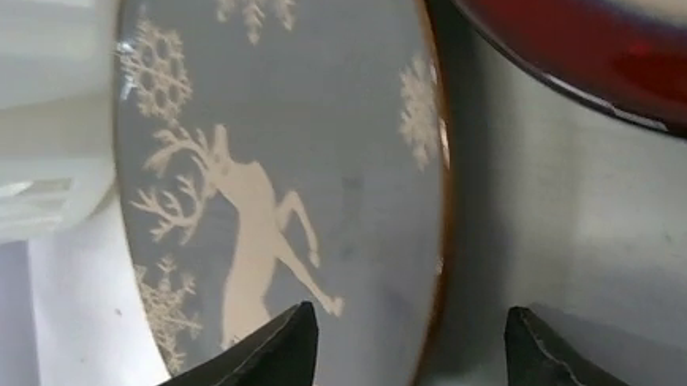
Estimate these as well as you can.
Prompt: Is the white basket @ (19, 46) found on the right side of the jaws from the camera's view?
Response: no

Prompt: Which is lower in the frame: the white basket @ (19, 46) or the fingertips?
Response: the fingertips

